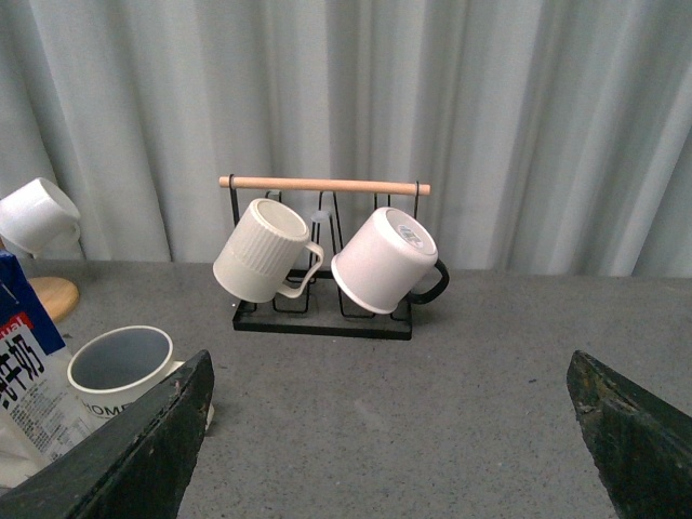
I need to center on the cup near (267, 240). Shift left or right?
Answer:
left
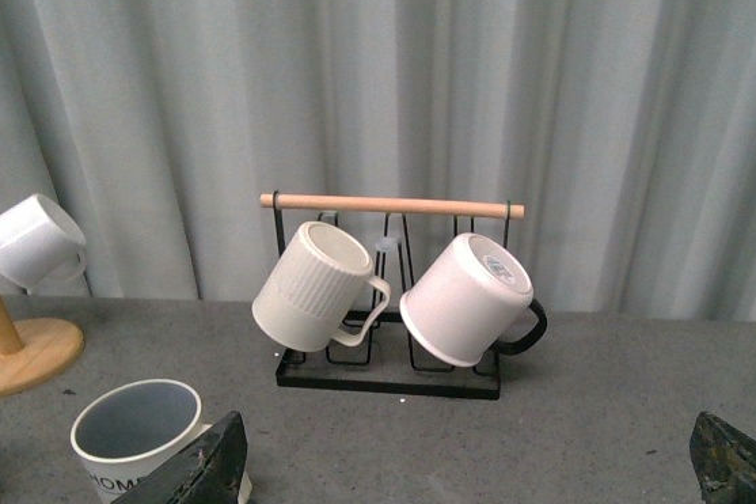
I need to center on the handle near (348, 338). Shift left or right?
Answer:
left
